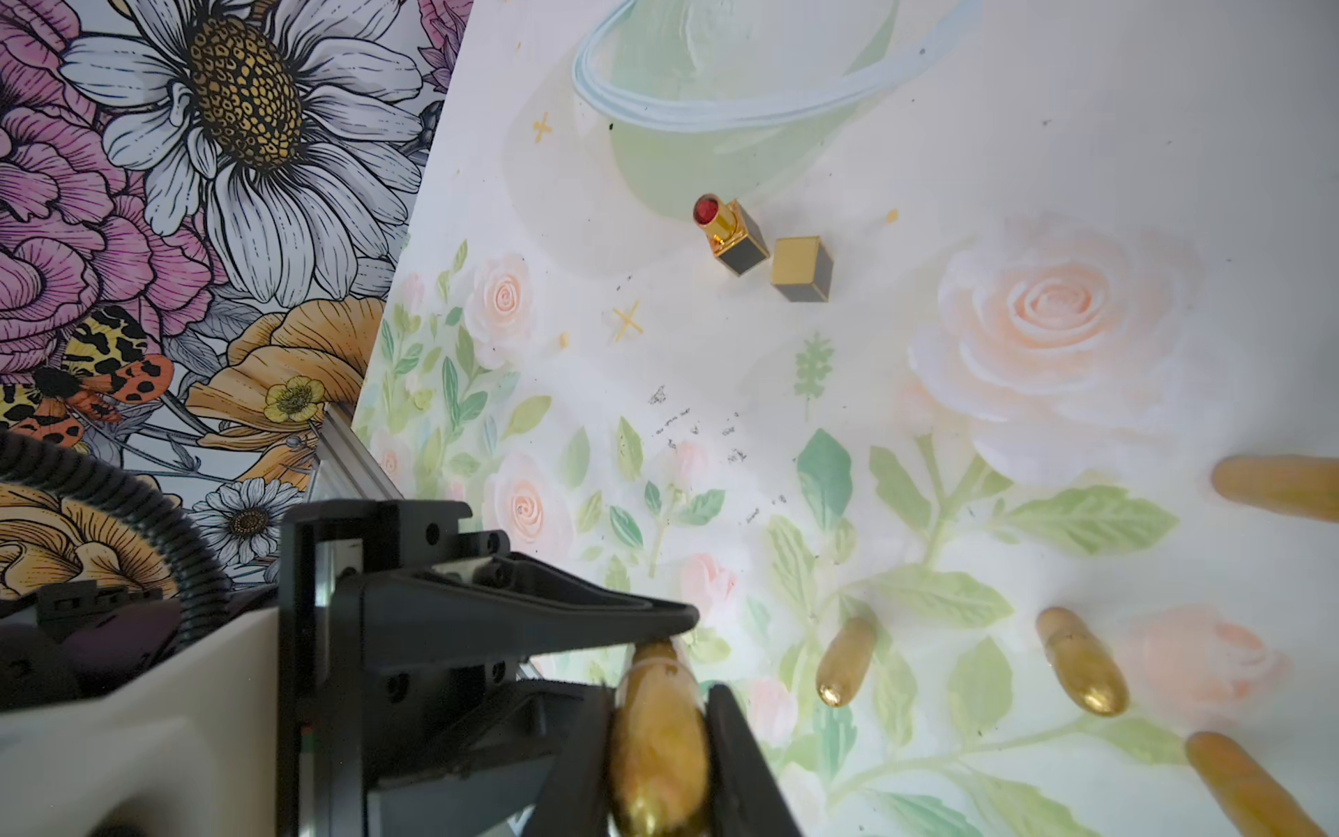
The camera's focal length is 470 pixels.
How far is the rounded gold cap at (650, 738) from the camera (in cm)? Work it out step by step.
Real size ≈ 1.6 cm
Edge pixels: (611, 738), (708, 738)
Apparent size = 708 - 611 = 97 px
Distance from the camera = focal length × real size / apparent size = 470 × 1.6 / 97 = 7.8 cm
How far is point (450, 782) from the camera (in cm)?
11.1
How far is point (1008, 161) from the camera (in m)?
0.229
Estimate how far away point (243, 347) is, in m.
0.496
